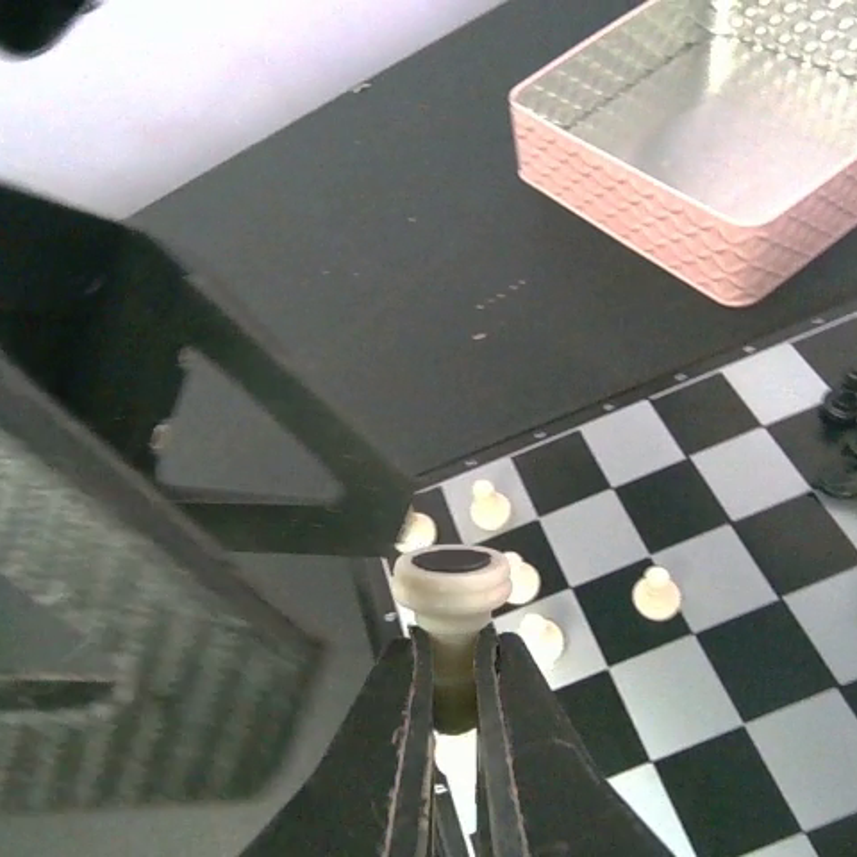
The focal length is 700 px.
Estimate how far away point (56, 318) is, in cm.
13.2
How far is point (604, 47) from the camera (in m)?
0.403
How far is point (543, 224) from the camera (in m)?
0.393
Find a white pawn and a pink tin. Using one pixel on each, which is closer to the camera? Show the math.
White pawn: at (656, 593), depth: about 24.0 cm
Pink tin: at (727, 134), depth: about 39.3 cm
Compare the depths: 24.0 < 39.3
Closer: white pawn
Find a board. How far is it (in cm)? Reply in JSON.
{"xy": [766, 723], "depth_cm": 21.8}
